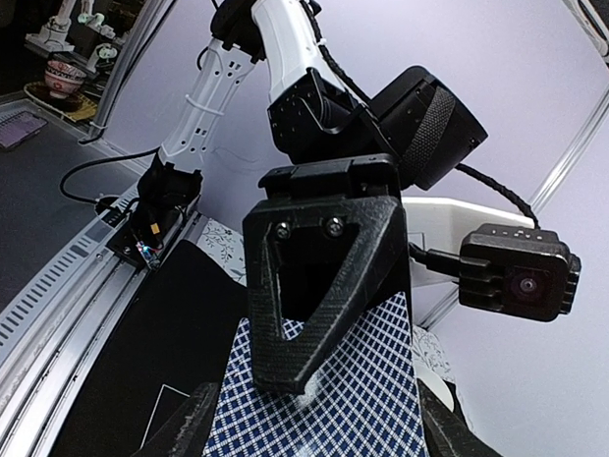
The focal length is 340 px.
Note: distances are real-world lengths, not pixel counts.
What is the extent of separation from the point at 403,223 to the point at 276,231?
4.9 centimetres

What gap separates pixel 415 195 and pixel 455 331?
16.56 inches

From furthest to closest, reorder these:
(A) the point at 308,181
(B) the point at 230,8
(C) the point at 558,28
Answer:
(C) the point at 558,28, (B) the point at 230,8, (A) the point at 308,181

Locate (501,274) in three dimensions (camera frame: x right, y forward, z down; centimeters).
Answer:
(8.1, 12.1, 1.9)

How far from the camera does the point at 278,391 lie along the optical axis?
0.263 ft

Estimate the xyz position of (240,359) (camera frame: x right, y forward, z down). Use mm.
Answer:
(-20, 99, 41)

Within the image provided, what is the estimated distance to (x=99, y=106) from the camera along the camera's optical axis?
62.2 cm

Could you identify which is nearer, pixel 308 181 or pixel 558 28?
pixel 308 181

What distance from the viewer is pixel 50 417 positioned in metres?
0.23

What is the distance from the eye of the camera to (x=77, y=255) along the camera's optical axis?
1.328 feet

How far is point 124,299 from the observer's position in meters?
0.41

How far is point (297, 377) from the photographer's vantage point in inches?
3.13

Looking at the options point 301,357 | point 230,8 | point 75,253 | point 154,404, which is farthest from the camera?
point 75,253

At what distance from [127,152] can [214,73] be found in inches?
16.14

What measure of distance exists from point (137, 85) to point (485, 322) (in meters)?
1.01

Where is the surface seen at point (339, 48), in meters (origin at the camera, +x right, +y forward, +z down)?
(0.070, 0.611, -0.365)

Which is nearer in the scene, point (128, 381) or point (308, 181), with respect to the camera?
point (308, 181)

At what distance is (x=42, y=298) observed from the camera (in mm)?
318

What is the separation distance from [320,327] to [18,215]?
517 mm

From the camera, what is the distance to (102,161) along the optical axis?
0.60 m

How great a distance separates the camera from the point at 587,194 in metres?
0.62

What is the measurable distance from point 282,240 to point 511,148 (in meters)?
0.80

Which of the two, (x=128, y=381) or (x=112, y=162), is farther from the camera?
(x=112, y=162)
